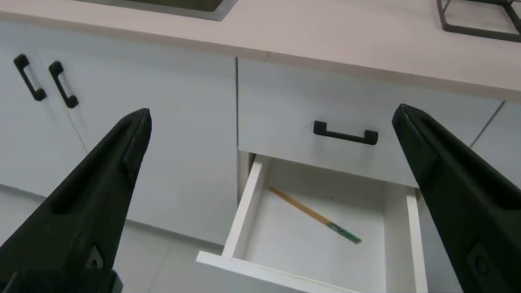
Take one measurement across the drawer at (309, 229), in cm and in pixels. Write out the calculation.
Real span ≈ 33.2 cm
Opposite edges: (236, 214), (422, 254)
Span in the image = √((422 - 236)² + (254 - 214)²) = 190 px
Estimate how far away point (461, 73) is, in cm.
42.2
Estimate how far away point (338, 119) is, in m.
0.520
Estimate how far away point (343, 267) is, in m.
0.659
